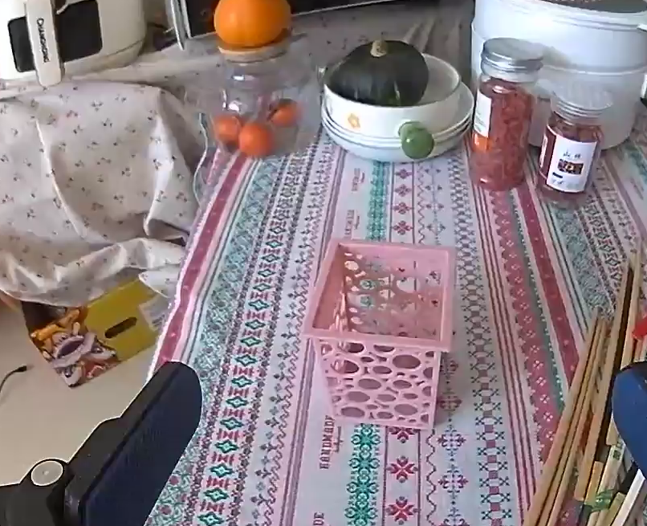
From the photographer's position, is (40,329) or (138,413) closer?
(138,413)

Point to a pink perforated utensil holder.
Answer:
(384, 331)

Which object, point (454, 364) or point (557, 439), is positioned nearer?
point (557, 439)

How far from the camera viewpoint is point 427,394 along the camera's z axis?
28.2cm

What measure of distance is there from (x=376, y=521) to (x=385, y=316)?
14.0cm

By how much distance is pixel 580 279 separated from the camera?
1.278 feet

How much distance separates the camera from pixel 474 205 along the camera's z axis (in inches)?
18.70

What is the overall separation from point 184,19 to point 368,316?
17.04 inches

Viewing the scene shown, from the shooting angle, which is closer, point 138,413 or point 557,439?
point 138,413

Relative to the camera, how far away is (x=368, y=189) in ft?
1.666

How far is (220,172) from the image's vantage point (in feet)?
1.801

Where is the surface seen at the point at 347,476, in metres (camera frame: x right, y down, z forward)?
(0.011, 0.136, 0.295)

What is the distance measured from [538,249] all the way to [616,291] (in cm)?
8.4

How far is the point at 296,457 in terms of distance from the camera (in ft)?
1.012

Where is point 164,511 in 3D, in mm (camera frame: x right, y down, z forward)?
(-110, 161, 283)

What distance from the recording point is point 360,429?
320 mm

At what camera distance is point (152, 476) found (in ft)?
0.291

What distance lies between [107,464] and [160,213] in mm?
634
